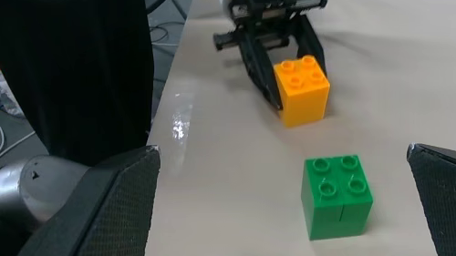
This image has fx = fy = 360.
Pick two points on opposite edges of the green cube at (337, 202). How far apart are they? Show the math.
True size: about 4.4 cm
Edges: (332, 157), (341, 236)
Size in the image = sqrt((341 - 332)^2 + (236 - 157)^2) = 80 px
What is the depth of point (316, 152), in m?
0.243
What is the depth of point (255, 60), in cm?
26.2
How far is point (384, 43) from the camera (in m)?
0.323
